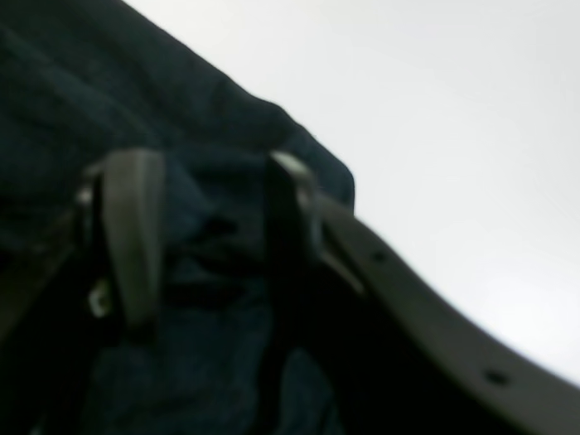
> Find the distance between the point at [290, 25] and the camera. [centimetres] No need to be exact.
roughly 20 cm
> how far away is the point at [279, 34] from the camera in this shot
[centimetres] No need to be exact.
roughly 19 cm
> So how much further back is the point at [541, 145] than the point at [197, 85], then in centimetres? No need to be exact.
roughly 6 cm
